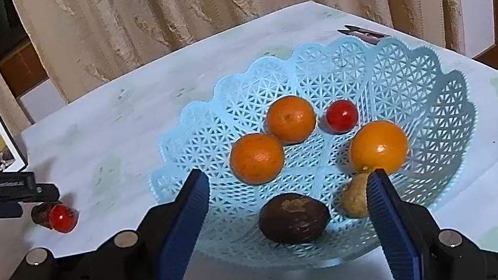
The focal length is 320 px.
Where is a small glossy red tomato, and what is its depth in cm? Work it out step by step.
Pixel: (340, 116)
Endpoints: (322, 116), (358, 116)
Size in the image = 358 − 322 = 36 px
Actual size ≈ 2.8 cm
Distance = focal length × actual size ÷ size in the image = 320 × 2.8 ÷ 36 = 24.9 cm
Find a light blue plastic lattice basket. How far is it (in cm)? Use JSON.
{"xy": [420, 76], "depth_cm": 22.6}
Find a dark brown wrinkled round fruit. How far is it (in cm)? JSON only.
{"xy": [294, 218], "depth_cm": 16.9}
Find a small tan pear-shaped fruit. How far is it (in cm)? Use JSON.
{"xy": [355, 197], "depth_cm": 17.4}
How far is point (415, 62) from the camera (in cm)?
23.2
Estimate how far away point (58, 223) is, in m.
0.240
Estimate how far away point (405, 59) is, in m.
0.240
